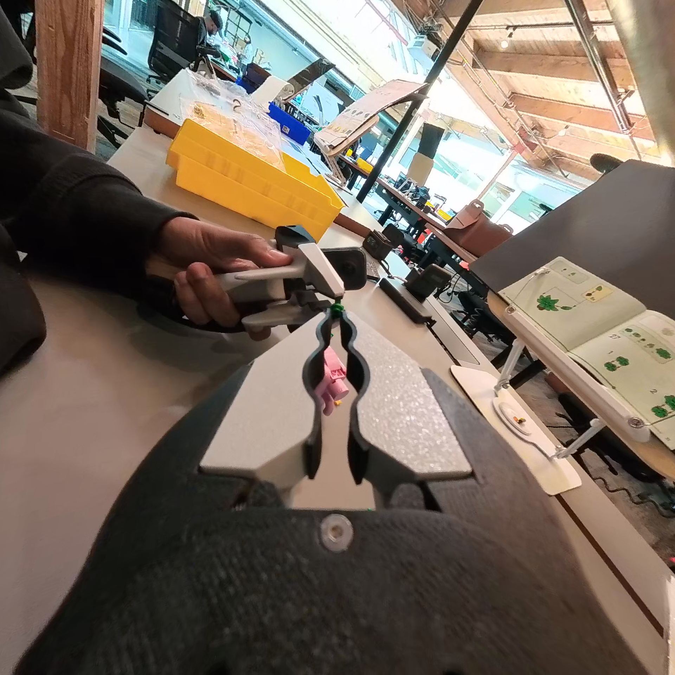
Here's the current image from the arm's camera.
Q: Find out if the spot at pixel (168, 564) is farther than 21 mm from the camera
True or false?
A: True
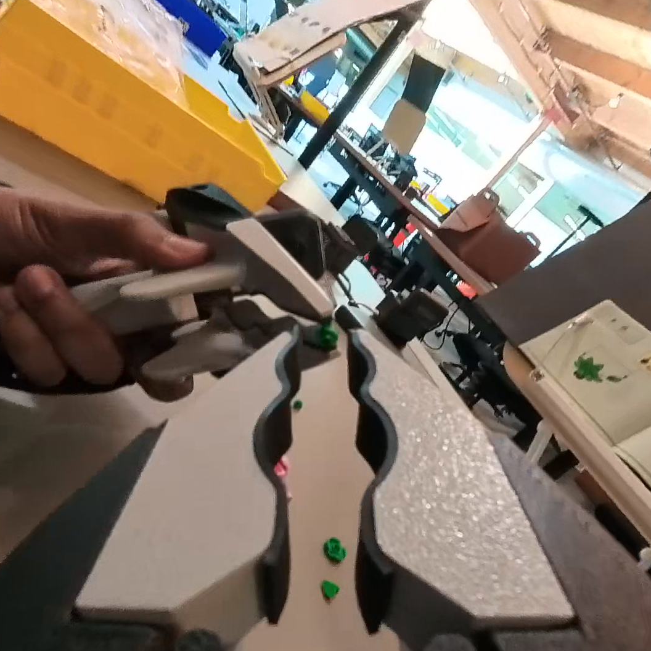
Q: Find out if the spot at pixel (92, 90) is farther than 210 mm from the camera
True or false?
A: True
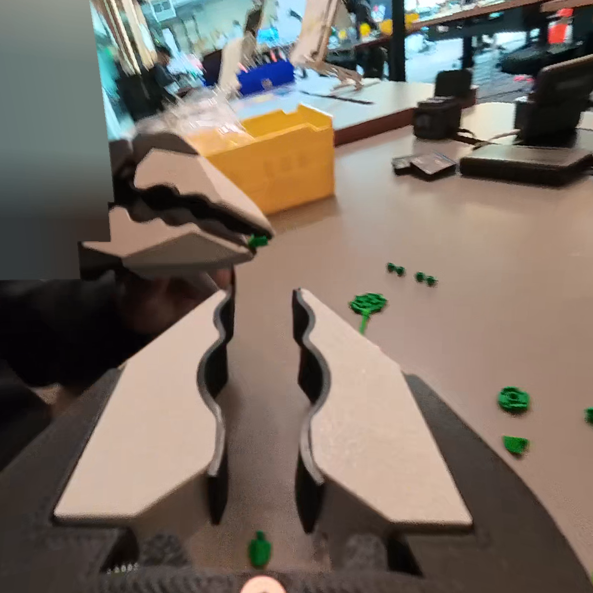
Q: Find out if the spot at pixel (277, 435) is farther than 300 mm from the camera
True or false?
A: False
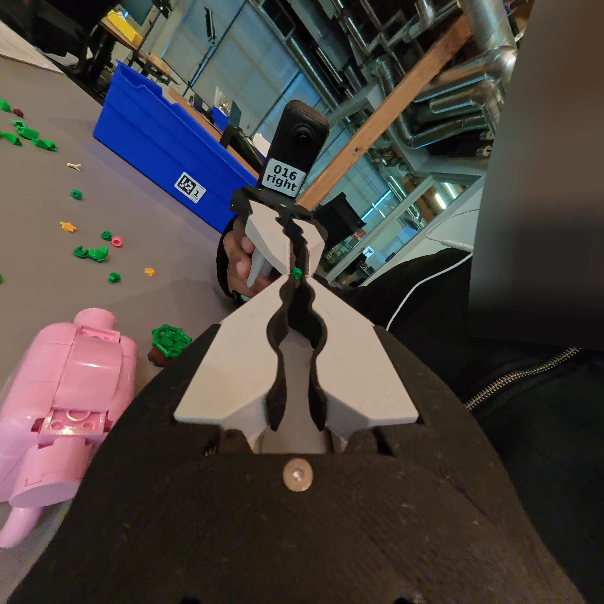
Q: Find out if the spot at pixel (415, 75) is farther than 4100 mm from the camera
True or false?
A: False
